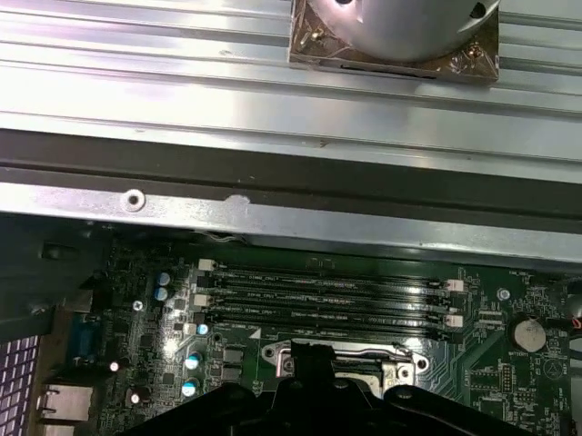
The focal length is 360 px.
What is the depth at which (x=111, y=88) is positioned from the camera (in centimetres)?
25.5

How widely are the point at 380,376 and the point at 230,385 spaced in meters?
0.136

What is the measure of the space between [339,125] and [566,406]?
0.234 metres

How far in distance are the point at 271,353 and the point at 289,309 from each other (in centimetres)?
2.9

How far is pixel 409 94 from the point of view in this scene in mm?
269

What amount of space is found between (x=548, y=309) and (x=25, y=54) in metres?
0.401

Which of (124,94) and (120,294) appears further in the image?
(124,94)

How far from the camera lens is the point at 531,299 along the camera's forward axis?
0.232 meters

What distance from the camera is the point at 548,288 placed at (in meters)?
0.233

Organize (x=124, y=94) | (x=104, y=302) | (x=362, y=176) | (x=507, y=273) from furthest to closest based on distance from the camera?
(x=124, y=94) → (x=507, y=273) → (x=104, y=302) → (x=362, y=176)

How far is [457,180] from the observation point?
81 mm

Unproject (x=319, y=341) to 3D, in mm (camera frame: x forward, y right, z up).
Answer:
(222, 19, -73)

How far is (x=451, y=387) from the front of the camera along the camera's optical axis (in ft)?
0.729

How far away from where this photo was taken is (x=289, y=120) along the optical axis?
0.259 m

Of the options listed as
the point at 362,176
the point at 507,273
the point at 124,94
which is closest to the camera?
the point at 362,176

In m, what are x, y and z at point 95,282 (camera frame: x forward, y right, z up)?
(0.211, -0.115, -0.035)

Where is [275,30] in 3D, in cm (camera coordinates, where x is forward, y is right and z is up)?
(27.0, -1.0, 14.6)

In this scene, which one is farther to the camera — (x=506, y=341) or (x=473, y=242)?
(x=506, y=341)

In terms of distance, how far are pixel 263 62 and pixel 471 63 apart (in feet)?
0.511

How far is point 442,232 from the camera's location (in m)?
0.081

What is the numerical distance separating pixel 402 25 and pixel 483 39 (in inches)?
3.05

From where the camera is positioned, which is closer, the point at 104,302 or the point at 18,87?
the point at 104,302

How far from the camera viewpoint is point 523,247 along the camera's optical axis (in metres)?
0.082
